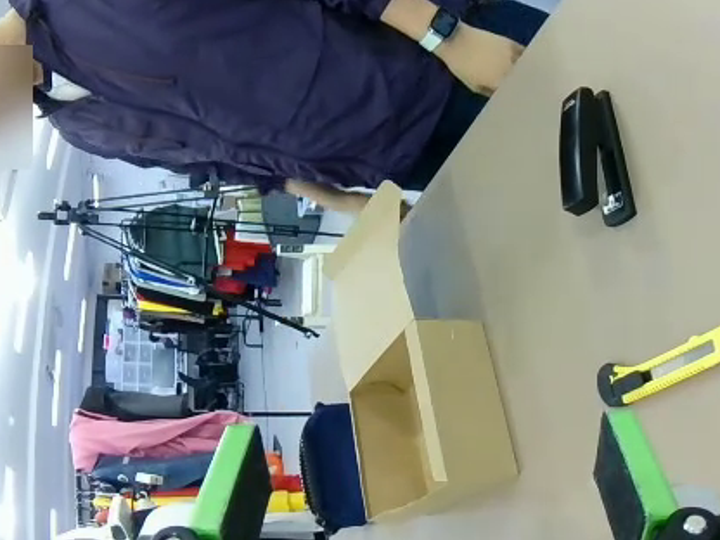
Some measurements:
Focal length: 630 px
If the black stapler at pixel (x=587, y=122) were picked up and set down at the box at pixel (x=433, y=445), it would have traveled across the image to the left.
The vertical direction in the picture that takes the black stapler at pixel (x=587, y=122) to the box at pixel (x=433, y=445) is down.
